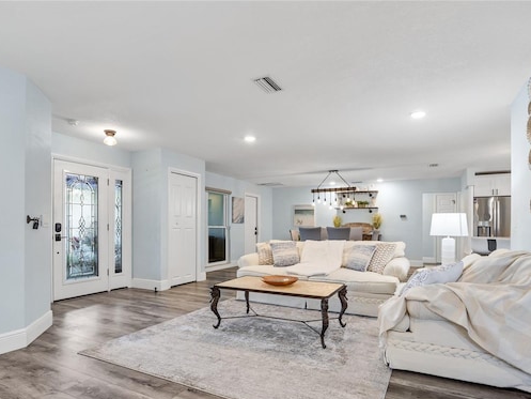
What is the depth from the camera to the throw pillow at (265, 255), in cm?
523.6
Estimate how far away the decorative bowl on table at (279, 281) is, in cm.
340.4
